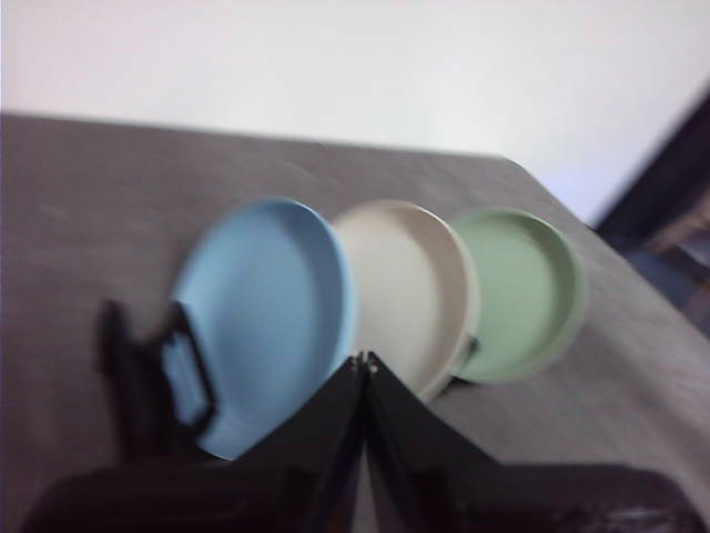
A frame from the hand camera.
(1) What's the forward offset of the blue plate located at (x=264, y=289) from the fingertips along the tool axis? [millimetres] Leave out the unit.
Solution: 268
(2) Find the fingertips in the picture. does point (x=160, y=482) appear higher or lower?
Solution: lower
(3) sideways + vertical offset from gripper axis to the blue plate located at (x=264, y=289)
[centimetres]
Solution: 8.2 left, 9.1 down
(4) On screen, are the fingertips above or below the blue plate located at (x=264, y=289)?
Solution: below
